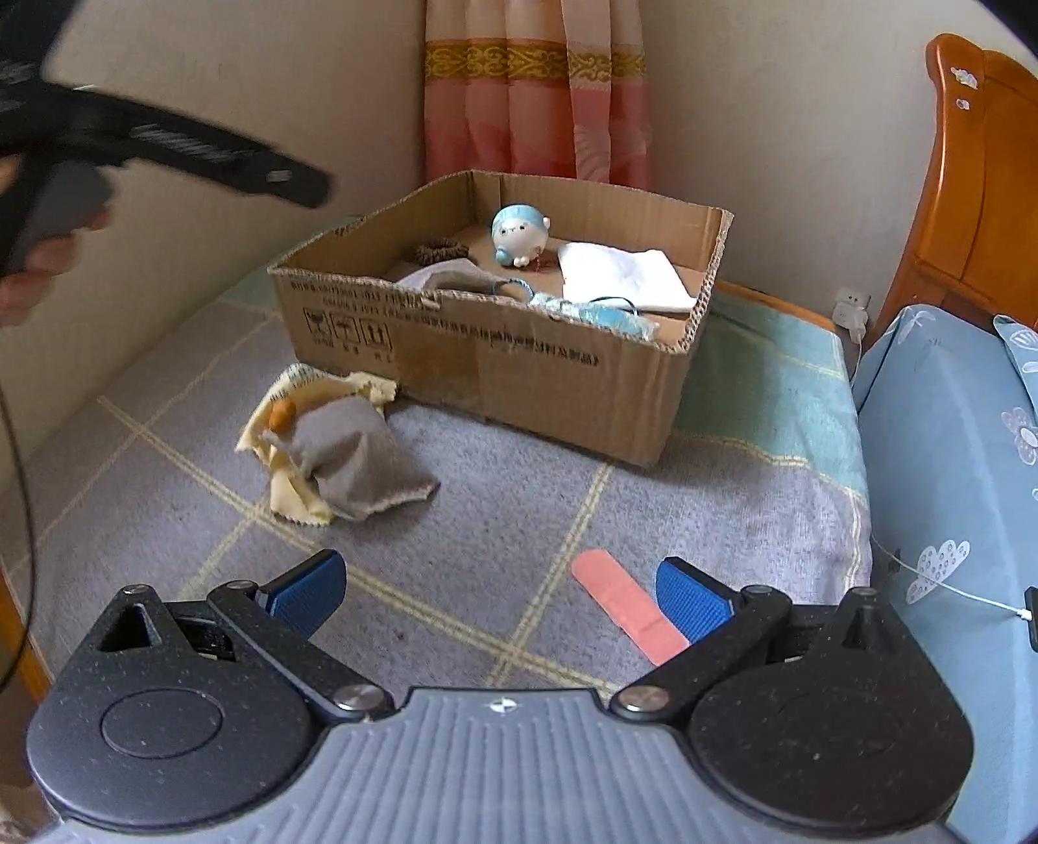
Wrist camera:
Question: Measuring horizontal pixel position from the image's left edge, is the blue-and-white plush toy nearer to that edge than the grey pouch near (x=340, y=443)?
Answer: No

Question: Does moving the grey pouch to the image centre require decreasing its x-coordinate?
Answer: No

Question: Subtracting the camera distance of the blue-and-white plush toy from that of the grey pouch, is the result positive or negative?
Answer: Negative

